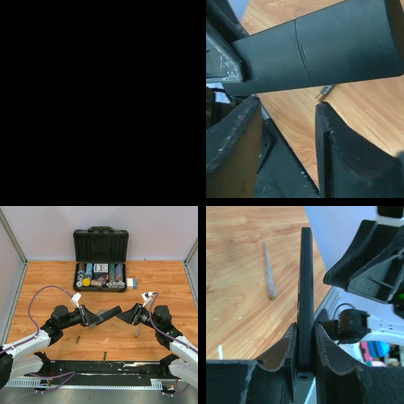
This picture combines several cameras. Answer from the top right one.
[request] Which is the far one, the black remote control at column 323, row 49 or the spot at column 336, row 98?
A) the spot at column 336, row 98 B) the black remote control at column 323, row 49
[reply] A) the spot at column 336, row 98
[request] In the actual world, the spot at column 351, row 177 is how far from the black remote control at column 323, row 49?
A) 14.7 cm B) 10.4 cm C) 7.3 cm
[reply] B) 10.4 cm
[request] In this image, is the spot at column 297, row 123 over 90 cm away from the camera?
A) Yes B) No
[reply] B) No
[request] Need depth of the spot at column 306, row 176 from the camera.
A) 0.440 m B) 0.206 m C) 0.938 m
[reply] A) 0.440 m
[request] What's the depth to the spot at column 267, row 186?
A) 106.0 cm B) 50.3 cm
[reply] B) 50.3 cm
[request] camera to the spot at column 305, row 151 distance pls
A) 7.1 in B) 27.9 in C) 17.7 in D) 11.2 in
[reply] C) 17.7 in
